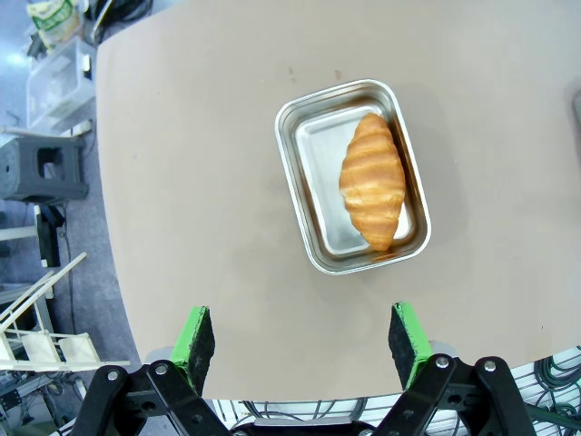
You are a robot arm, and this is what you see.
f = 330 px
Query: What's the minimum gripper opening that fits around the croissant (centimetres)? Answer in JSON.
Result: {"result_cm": 7}
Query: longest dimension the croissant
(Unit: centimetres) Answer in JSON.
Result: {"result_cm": 15}
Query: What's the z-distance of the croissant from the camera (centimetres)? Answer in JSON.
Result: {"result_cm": 32}
